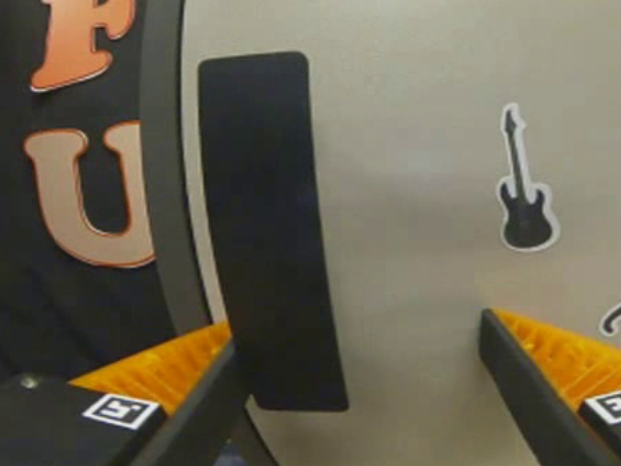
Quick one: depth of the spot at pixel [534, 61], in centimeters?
approximately 14 cm
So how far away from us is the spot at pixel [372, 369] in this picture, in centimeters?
approximately 16 cm
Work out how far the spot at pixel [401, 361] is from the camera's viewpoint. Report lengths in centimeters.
approximately 16 cm
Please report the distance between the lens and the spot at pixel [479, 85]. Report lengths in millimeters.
approximately 145 mm
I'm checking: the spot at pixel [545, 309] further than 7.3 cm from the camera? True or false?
true
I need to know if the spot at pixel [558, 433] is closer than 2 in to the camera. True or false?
false
